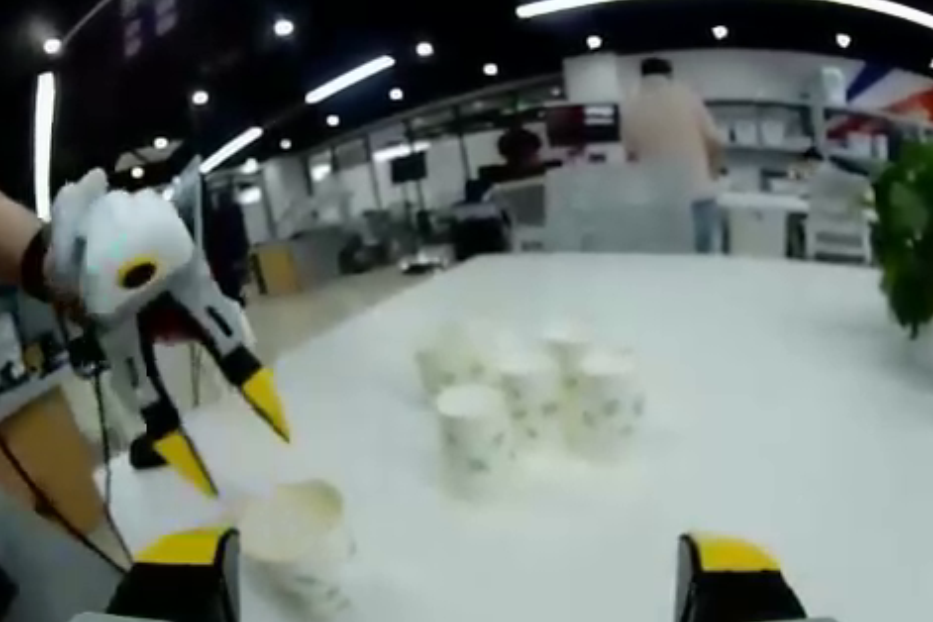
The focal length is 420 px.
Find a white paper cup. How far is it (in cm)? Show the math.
Location: (478, 448)
Edges: (470, 386), (483, 496)
Span in pixels = √((483 − 470)² + (496 − 386)²) = 111 px
True span ≈ 9.0 cm
Depth = focal length × true span ÷ span in pixels = 420 × 9.0 ÷ 111 = 34.1 cm
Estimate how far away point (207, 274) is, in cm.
23.3
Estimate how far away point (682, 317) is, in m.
0.61
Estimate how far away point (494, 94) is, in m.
4.64
